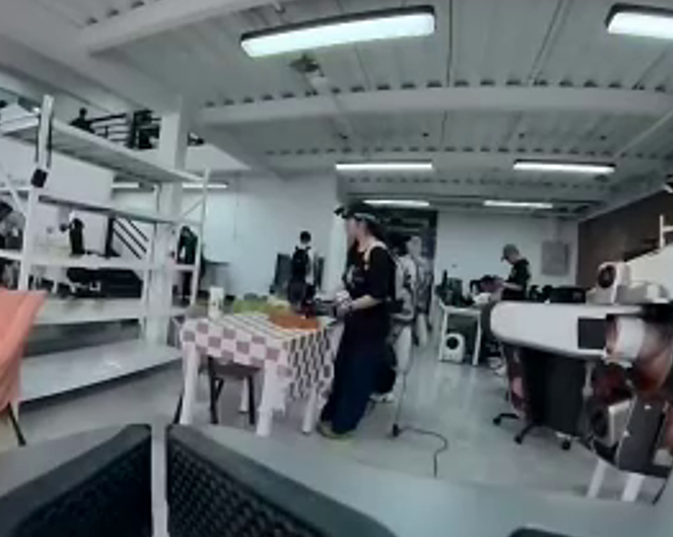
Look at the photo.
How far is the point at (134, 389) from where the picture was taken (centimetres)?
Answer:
267.3
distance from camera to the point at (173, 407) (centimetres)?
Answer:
256.3
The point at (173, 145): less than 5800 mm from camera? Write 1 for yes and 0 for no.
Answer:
1
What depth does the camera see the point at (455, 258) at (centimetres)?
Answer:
618.3
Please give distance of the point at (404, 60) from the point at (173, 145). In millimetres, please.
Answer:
2350
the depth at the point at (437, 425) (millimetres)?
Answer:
3227
